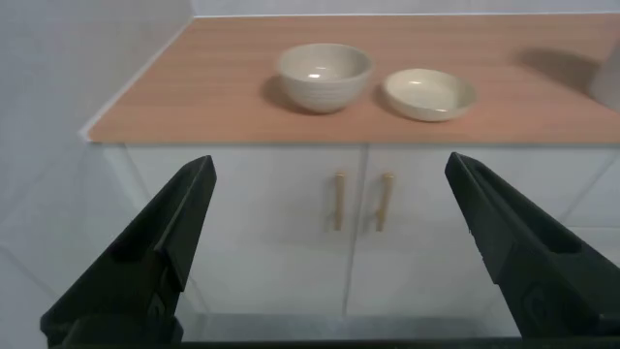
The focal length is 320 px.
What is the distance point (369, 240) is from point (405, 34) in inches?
19.78

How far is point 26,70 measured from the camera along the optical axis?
1.195 feet

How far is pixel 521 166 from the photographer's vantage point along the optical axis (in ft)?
1.64

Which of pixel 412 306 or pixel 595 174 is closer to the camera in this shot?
pixel 595 174

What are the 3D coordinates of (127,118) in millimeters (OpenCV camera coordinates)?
(-267, -87, 459)

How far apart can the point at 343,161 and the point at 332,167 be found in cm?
2.0

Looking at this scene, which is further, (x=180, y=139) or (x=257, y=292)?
(x=257, y=292)

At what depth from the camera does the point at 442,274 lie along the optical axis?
751 millimetres

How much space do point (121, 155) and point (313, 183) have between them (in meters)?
0.31

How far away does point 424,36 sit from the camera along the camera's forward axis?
0.75 metres

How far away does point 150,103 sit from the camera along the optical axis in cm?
49.4

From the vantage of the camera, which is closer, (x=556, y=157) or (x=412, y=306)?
(x=556, y=157)

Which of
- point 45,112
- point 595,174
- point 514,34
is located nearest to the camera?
point 45,112

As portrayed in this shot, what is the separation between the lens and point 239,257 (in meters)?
0.71

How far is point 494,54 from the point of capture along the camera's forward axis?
67.4 cm

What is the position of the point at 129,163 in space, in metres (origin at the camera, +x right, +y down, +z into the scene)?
(-0.287, -0.024, 0.500)

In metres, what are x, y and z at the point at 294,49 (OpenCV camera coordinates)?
(-0.023, -0.198, 0.486)

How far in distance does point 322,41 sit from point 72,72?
1.614ft

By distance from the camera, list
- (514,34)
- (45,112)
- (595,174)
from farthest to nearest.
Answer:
(514,34) > (595,174) > (45,112)

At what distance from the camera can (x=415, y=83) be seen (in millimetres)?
529

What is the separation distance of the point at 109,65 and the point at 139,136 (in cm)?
15.8

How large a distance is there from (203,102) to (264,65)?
0.567 ft

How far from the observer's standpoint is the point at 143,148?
18.80 inches
